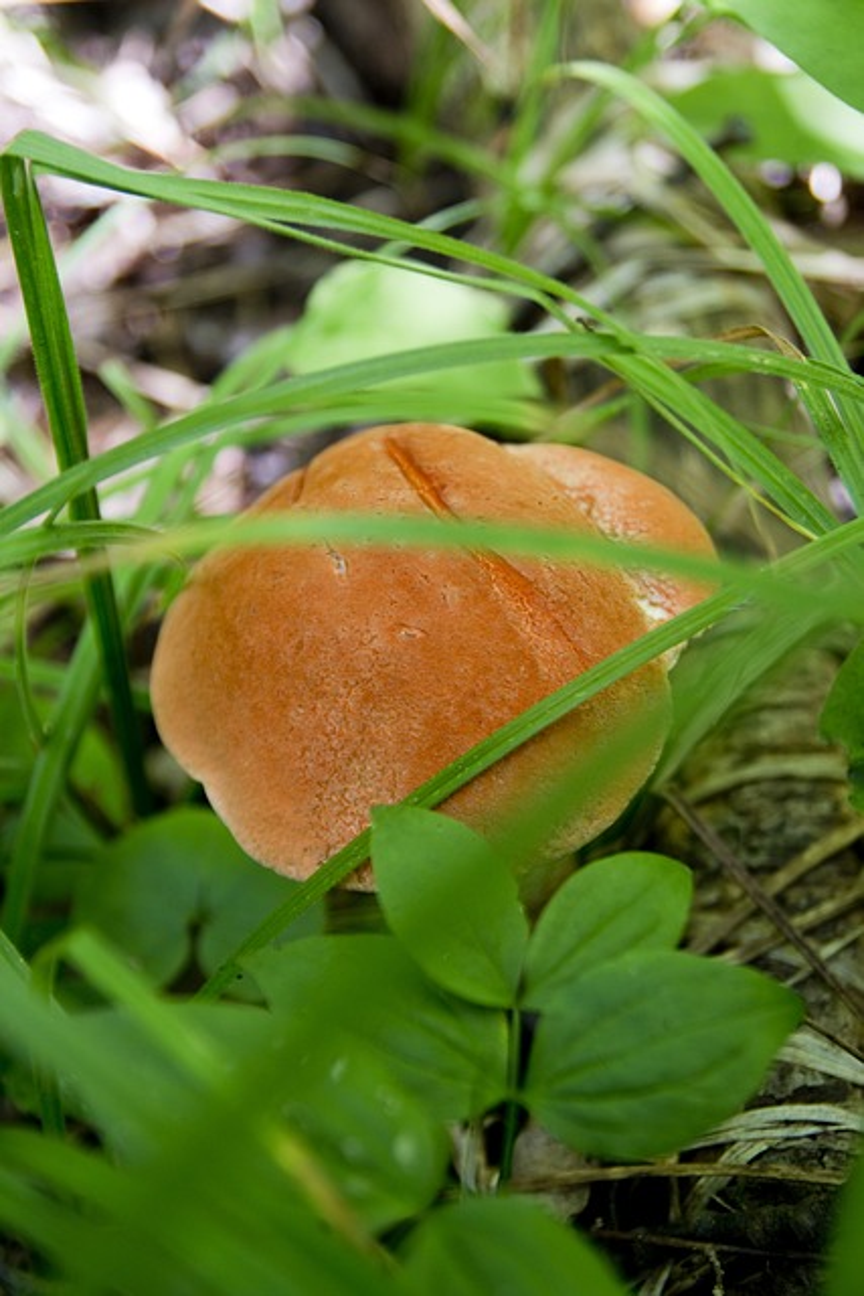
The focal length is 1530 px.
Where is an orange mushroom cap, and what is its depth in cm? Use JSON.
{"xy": [411, 646], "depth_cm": 26.1}
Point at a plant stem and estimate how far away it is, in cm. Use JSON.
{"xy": [512, 1098], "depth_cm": 22.2}
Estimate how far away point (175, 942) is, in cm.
29.3
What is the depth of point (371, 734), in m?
0.26
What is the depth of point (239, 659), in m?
0.28
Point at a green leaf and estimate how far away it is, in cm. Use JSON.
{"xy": [654, 1051], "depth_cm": 21.4}
